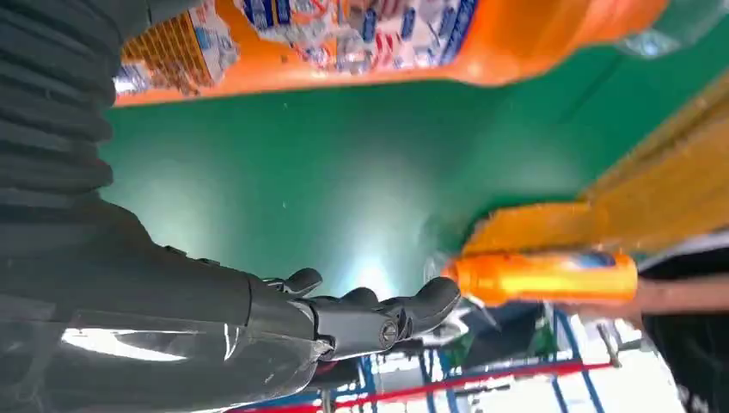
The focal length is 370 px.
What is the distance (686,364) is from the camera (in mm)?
936

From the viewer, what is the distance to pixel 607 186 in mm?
399

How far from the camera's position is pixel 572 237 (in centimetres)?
51.1

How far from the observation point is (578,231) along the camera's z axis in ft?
1.623

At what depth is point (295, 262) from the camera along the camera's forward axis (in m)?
0.492

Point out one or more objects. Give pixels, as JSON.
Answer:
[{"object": "sheet", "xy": [679, 202]}]

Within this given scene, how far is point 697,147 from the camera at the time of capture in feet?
1.141

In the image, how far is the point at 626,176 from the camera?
38.4cm

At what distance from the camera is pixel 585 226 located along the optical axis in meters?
0.483
